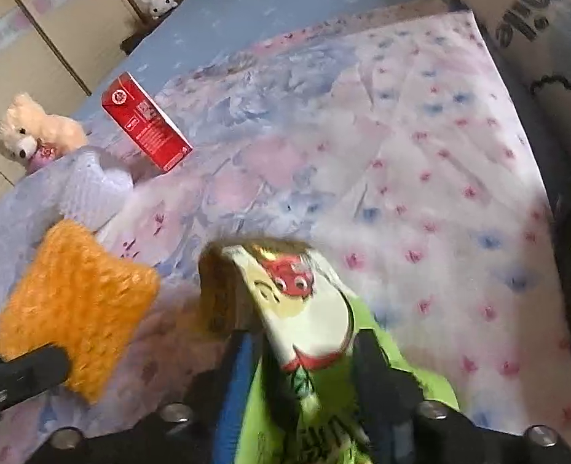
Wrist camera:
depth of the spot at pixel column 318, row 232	7.4 inches
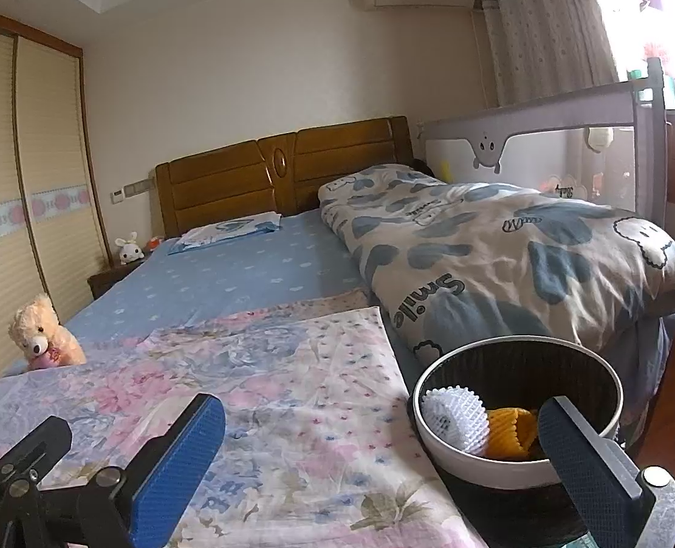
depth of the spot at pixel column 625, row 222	22.5 inches
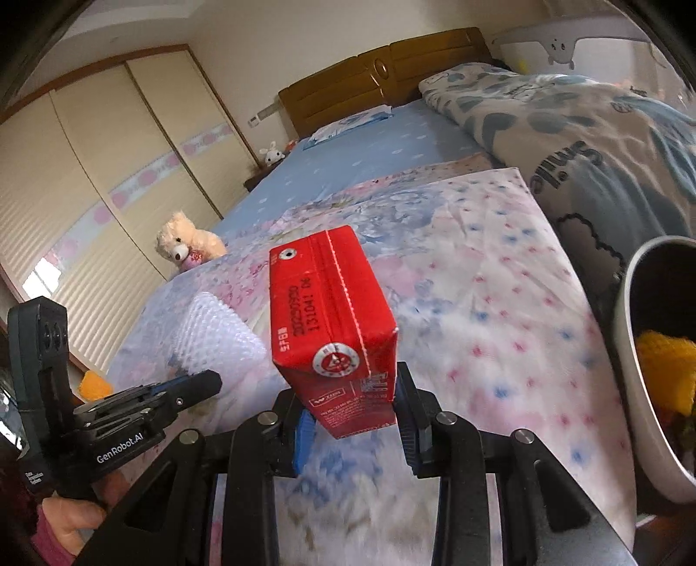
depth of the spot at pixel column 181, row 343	6.8 inches
